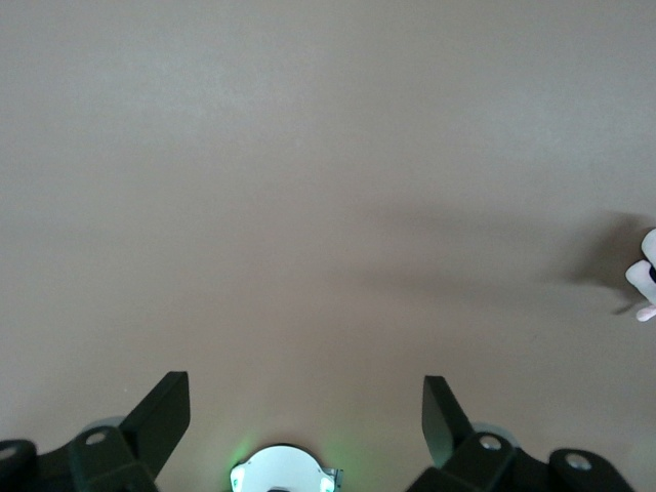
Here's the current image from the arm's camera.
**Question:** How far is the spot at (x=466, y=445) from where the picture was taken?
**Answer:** about 4.2 in

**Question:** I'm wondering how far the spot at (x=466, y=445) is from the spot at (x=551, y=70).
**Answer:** about 22.2 in

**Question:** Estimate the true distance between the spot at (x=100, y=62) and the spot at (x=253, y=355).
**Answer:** about 18.4 in

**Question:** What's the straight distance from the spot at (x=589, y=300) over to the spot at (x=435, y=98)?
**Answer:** about 15.1 in

